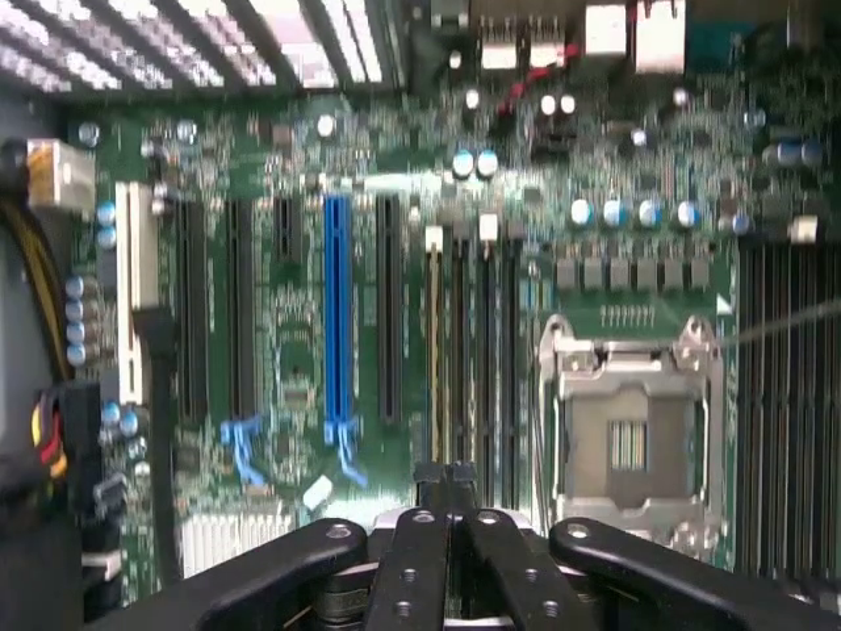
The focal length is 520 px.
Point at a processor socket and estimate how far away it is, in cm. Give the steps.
Position in the image: (632, 408)
Edges: (549, 435), (722, 437)
Span in the image = √((722 − 549)² + (437 − 435)²) = 173 px
Physical span ≈ 7.0 cm
Depth = focal length × physical span / span in the image = 520 × 7.0 / 173 = 21.0 cm
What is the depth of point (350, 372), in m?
0.210
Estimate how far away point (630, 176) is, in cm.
20.7
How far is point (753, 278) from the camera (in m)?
0.202
